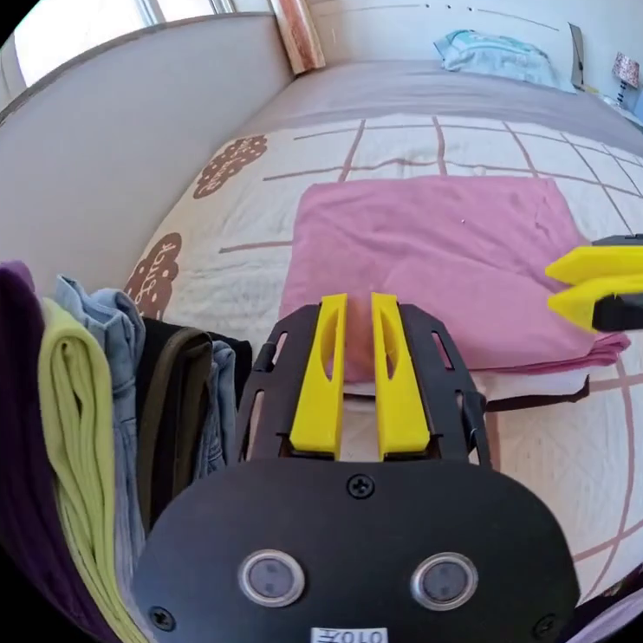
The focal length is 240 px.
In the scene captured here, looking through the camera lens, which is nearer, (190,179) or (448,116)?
(448,116)

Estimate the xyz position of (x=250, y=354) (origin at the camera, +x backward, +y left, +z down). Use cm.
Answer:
(-28.8, 8.5, 4.1)

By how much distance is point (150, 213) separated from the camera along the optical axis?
513 mm

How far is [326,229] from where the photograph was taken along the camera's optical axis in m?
0.238

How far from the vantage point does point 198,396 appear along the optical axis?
0.184m

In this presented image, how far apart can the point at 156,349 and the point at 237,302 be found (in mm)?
174

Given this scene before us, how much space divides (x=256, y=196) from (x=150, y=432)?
44.2 centimetres

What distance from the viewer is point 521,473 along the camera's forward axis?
16.1 centimetres

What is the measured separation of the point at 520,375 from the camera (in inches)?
6.13

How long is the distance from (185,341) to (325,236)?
0.161 m

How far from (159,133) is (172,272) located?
1.481 feet

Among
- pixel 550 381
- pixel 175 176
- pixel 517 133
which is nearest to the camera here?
pixel 550 381

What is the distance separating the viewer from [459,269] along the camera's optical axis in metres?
0.182

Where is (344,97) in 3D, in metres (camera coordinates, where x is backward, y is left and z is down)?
(-0.646, -0.059, -0.808)

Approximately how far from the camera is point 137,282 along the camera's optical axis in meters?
0.445

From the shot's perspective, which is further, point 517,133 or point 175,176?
point 175,176

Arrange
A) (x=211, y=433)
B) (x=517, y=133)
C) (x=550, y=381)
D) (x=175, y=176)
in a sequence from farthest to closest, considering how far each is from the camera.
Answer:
(x=175, y=176) > (x=517, y=133) > (x=211, y=433) > (x=550, y=381)

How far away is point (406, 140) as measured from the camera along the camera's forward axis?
1.365 feet

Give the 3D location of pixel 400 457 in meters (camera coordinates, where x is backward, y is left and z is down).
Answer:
(-0.062, -0.022, 0.040)

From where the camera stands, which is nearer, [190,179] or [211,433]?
[211,433]

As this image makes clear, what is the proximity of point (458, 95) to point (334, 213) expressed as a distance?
2.761 feet

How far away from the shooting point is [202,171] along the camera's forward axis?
608 mm

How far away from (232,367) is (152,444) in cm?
12.2
